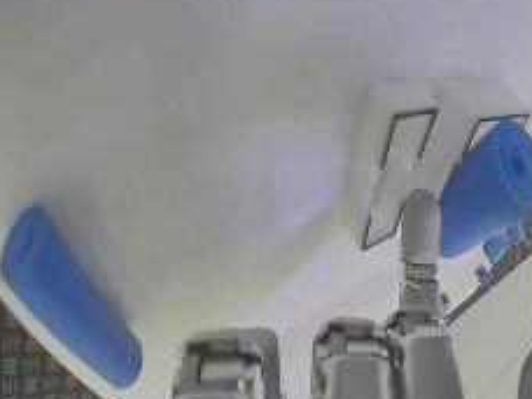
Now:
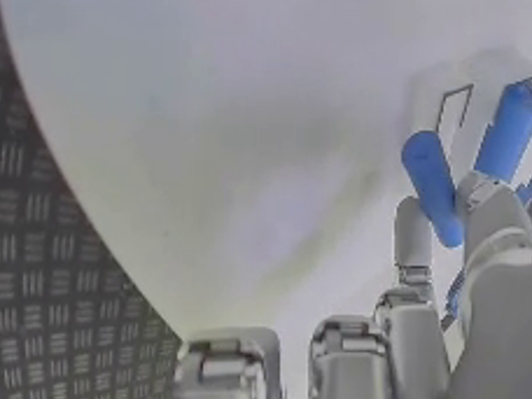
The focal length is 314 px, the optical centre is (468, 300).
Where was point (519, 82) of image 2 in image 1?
[497, 118]
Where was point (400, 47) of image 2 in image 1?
[343, 45]
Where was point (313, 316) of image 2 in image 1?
hidden
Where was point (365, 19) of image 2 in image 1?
out of view
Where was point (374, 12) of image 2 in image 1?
out of view
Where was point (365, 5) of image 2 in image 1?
out of view
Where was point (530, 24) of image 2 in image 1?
[523, 53]
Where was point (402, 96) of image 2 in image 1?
[345, 109]
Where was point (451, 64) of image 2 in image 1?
[416, 79]
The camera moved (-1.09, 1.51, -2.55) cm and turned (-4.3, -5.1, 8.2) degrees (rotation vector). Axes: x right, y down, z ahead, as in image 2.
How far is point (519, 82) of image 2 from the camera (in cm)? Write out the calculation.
In image 1: (497, 118)
Lens distortion: too large to triangulate
Depth by eye ≈ 13.7 cm
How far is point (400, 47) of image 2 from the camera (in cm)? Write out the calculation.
In image 1: (343, 45)
Lens distortion: too large to triangulate
Depth by eye ≈ 9.3 cm
